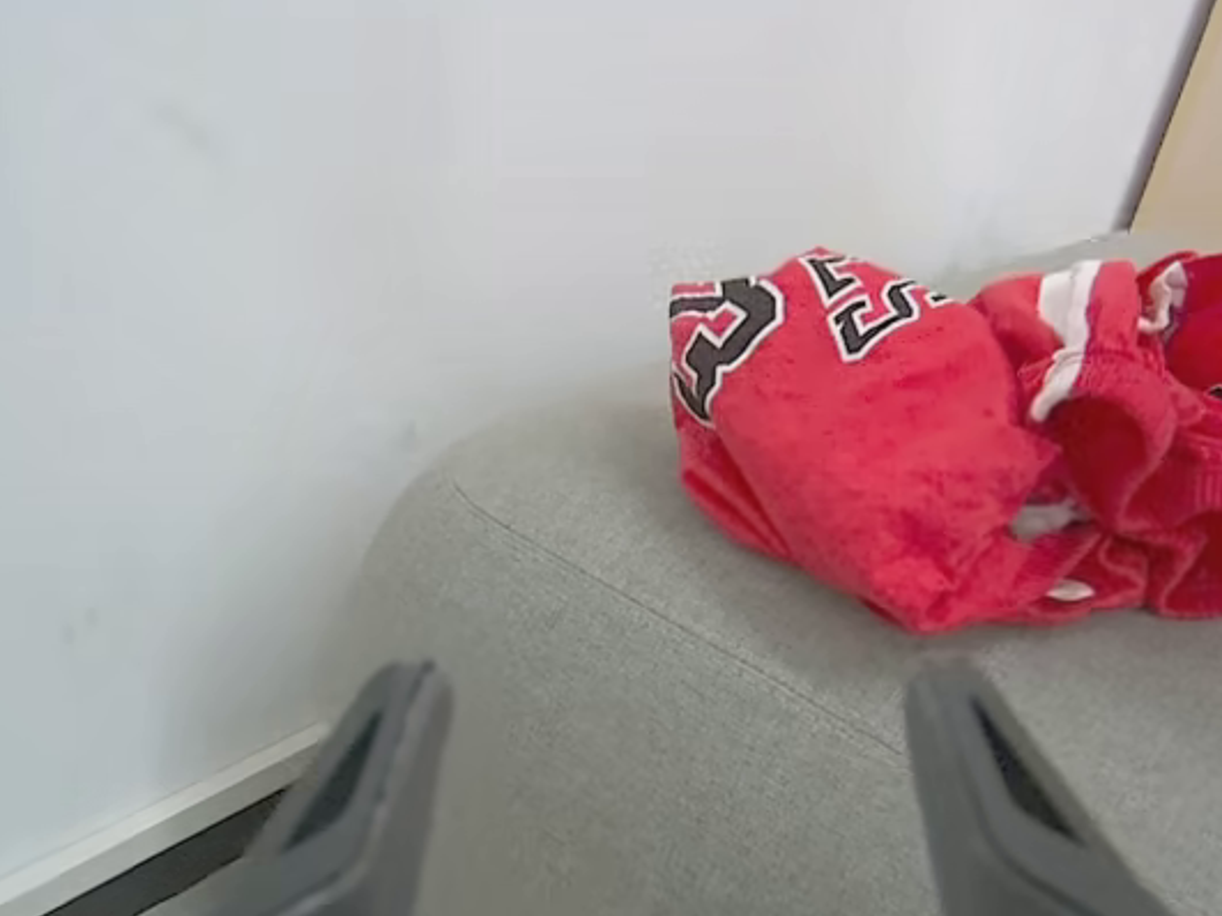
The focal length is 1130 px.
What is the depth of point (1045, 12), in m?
1.08
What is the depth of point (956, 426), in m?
0.40
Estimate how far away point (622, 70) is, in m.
0.68
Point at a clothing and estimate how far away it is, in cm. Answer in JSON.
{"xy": [1011, 456], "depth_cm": 39.2}
